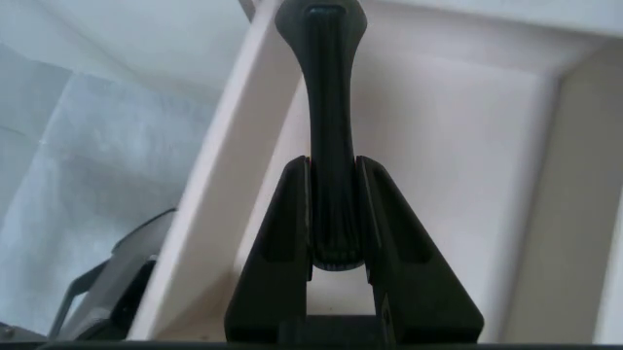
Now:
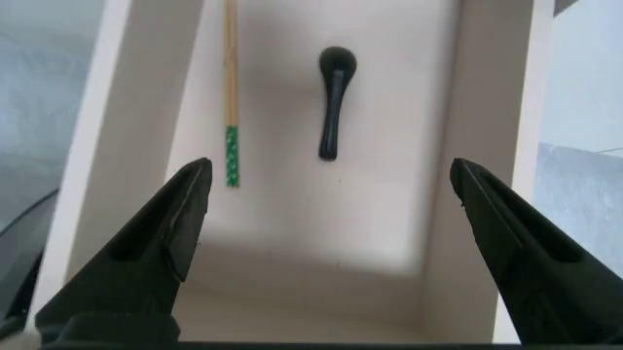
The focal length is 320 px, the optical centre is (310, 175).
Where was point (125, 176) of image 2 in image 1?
[218, 219]
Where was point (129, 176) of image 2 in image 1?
[222, 219]
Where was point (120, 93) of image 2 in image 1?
[225, 153]
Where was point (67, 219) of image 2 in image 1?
[171, 253]
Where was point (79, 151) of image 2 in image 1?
[188, 198]
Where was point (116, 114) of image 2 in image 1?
[220, 169]
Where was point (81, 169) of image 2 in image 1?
[187, 213]
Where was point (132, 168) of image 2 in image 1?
[225, 213]
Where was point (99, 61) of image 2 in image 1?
[214, 127]
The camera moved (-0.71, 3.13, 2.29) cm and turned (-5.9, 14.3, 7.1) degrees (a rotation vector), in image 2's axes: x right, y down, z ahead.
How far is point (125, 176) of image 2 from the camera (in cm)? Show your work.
In image 1: (218, 219)
Lens distortion: small
Corrected for the turn = (218, 219) rotated by (5.9, -14.3, -7.1) degrees = (130, 206)
Shift in y = 206 - 176 = 30 px
Pixels from centre = 206 - 175 = 31 px
Depth = (focal length * move down - pixels from centre * move ahead) / shift = (320 * 3.13 - 31 * 2.29) / 30 = (1001.6 - 70.99) / 30 = 930.61 / 30 = 31.0 cm
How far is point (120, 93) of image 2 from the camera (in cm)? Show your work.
In image 1: (225, 153)
Lens distortion: small
Corrected for the turn = (225, 153) rotated by (5.9, -14.3, -7.1) degrees = (125, 133)
Shift in y = 133 - 93 = 40 px
Pixels from centre = 133 - 175 = -42 px
Depth = (focal length * move down - pixels from centre * move ahead) / shift = (320 * 3.13 - (-42) * 2.29) / 40 = (1001.6 - (-96.18)) / 40 = 1097.78 / 40 = 27.4 cm
